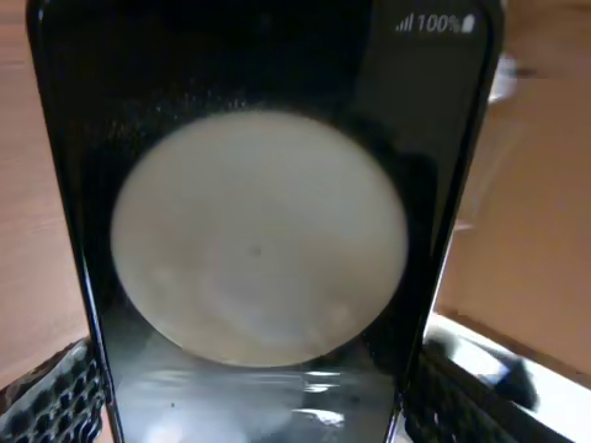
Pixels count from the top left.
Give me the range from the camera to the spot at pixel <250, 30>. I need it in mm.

61

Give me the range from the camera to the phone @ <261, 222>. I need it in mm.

73

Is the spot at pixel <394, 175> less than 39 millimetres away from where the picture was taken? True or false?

false

